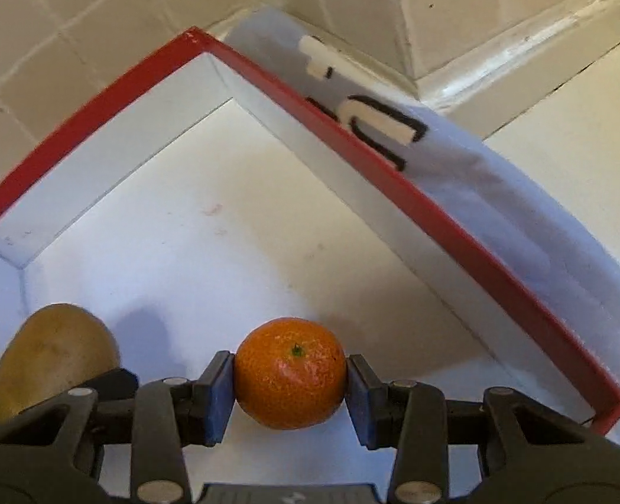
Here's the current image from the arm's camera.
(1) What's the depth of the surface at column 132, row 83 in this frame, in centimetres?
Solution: Approximately 25.8 centimetres.
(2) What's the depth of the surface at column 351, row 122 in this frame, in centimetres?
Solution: Approximately 23.4 centimetres.
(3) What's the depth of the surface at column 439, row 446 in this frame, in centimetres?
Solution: Approximately 6.9 centimetres.
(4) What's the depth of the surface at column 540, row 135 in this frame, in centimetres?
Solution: Approximately 24.3 centimetres.
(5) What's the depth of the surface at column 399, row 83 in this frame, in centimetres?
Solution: Approximately 22.5 centimetres.
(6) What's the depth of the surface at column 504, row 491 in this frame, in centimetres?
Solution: Approximately 5.3 centimetres.
